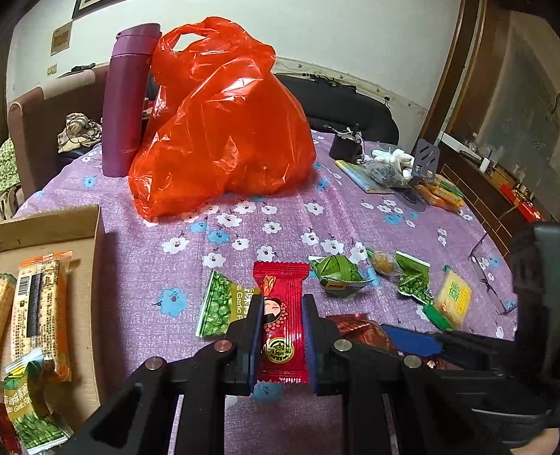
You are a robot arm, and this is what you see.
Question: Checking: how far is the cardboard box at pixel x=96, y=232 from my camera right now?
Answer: 14.9 cm.

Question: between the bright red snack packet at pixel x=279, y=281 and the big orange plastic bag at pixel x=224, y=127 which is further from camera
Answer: The big orange plastic bag.

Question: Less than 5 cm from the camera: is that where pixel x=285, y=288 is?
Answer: Nope.

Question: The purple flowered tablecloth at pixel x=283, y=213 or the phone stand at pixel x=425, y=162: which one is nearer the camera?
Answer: The purple flowered tablecloth.

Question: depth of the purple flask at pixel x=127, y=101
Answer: 22.1 cm.

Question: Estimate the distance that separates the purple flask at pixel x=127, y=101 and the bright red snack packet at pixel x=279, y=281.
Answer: 30.1 cm.

